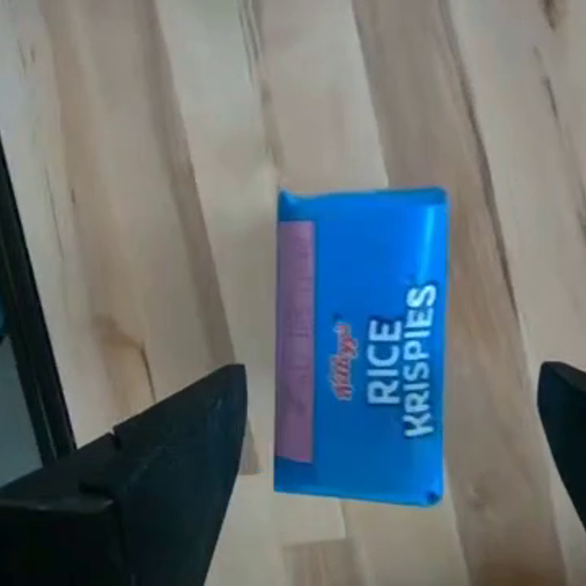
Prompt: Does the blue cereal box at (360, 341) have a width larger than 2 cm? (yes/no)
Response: yes

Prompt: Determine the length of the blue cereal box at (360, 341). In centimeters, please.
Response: 7.0 cm

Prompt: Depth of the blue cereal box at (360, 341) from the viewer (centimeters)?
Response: 11.5 cm

